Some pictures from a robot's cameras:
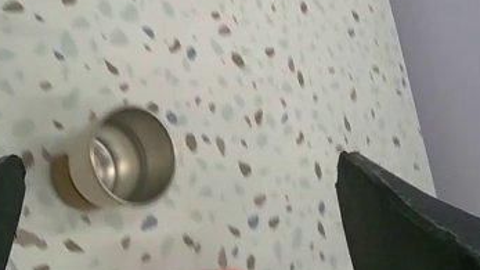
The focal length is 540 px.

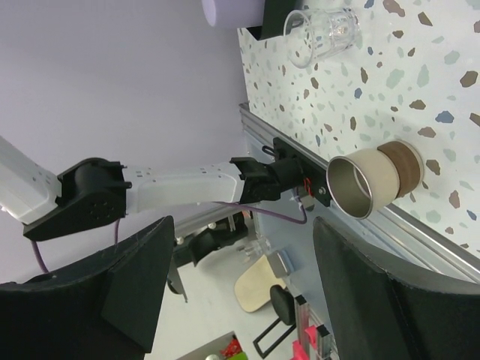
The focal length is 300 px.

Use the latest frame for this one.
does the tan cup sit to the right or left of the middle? right
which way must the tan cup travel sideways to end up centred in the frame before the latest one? right
